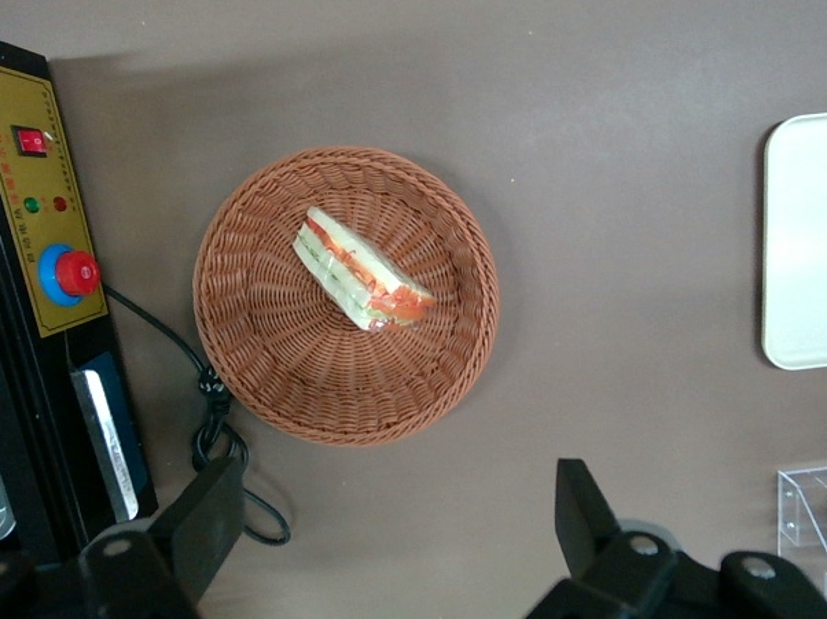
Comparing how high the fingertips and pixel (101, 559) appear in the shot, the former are higher.
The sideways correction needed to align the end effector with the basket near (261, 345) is 7.0 inches to the left.
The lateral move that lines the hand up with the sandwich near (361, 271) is 2.2 inches to the left.
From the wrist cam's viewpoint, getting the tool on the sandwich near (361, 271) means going up.
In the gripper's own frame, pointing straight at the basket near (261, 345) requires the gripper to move down.
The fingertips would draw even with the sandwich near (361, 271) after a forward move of 11.7 inches.
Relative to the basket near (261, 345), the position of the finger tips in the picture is lower.
